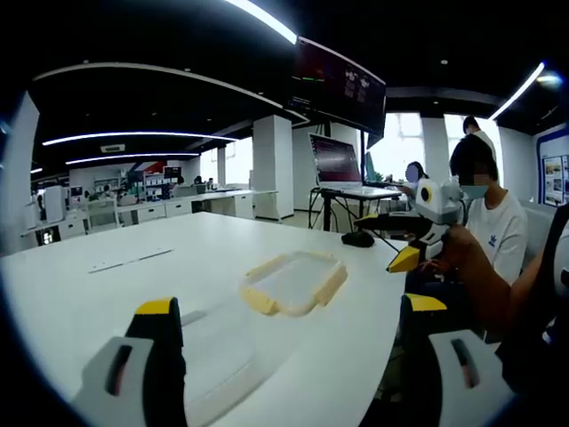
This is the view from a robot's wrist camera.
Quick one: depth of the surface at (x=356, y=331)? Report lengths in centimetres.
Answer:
Somewhere near 19.1 centimetres.
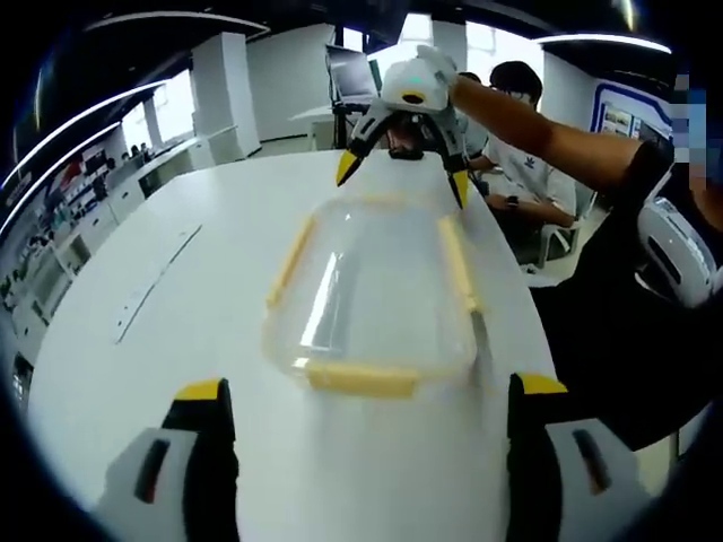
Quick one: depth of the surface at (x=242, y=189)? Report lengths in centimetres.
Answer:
Somewhere near 51.2 centimetres.
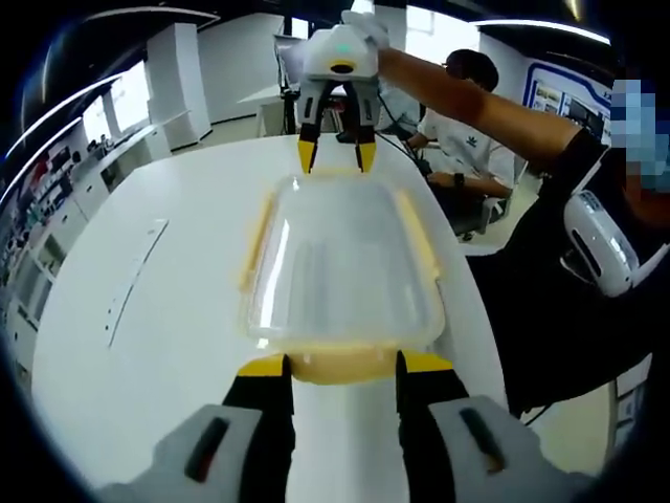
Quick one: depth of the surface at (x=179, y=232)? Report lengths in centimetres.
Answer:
Somewhere near 34.4 centimetres.
